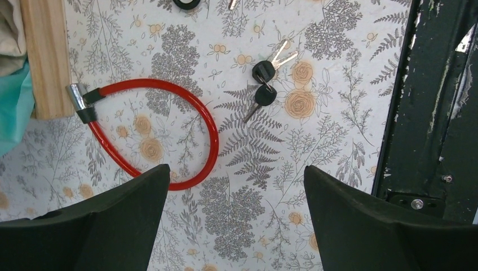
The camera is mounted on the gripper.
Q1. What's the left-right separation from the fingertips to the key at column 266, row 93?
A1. 1.5 in to the right.

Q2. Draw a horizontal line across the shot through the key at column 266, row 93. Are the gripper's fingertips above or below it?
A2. Below.

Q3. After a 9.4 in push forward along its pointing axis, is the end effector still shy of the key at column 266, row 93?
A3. No.

